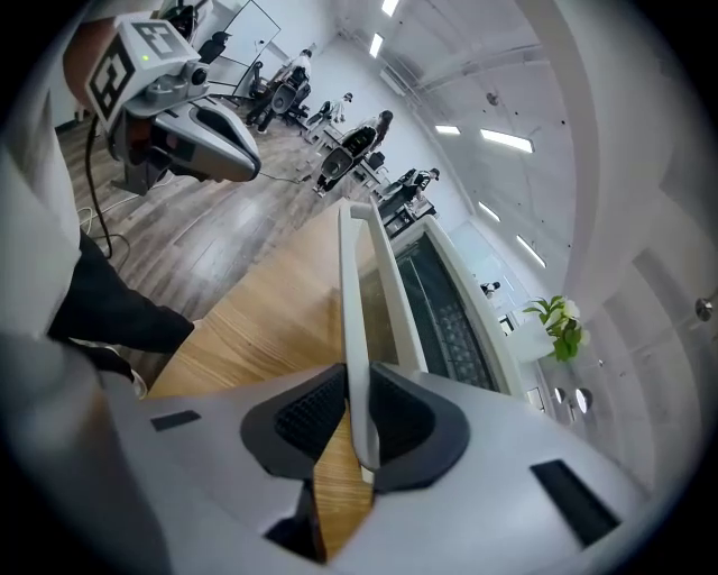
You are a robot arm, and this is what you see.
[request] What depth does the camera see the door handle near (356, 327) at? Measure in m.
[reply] 0.120 m
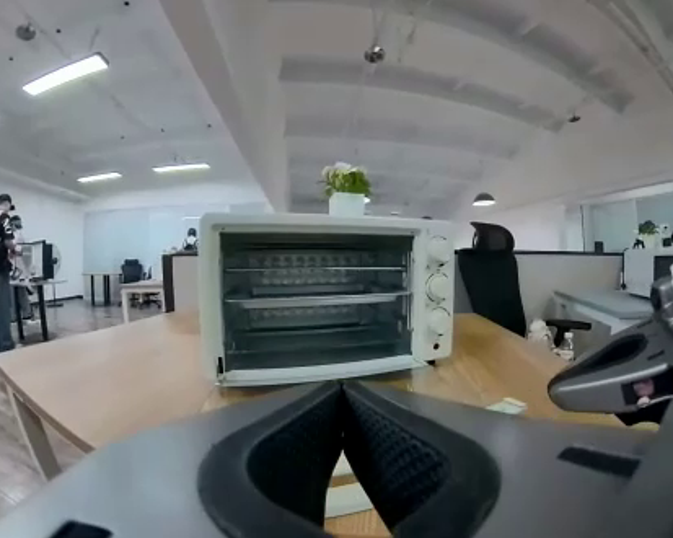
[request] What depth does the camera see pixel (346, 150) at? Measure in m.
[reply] 5.024 m
